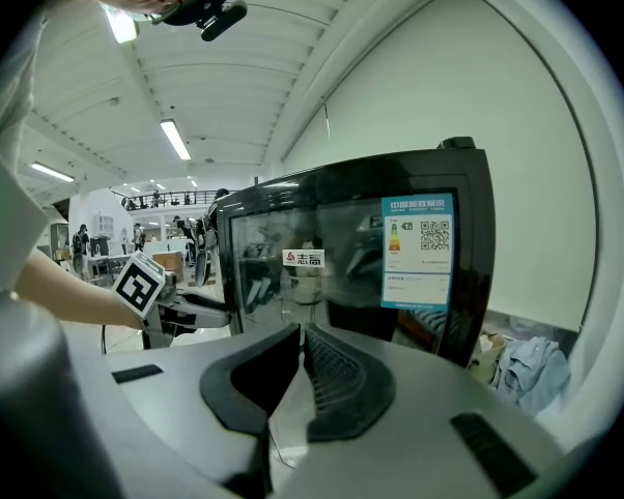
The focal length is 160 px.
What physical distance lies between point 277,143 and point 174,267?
3.375 meters

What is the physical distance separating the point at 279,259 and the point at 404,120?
1.148 metres

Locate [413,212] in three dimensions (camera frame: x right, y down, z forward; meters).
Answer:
(0.093, -0.033, 0.128)

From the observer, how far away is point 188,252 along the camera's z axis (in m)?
3.440

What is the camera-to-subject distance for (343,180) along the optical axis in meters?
0.153

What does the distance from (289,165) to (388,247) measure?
2931 mm

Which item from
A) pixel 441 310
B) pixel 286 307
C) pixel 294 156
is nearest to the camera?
pixel 441 310

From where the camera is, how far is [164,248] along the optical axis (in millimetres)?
2903

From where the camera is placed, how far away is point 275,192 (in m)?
0.191

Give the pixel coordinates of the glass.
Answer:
(316, 256)

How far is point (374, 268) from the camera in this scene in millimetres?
150

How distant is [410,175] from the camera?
0.406 ft

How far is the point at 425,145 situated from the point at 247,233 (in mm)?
1017

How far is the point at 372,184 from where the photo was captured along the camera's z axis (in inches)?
5.55

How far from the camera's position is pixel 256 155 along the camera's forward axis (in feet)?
10.402

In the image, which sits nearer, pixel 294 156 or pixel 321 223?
pixel 321 223

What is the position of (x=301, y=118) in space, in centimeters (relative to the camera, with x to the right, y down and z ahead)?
(-13.7, -178.8, 176.5)

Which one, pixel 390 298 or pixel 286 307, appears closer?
pixel 390 298
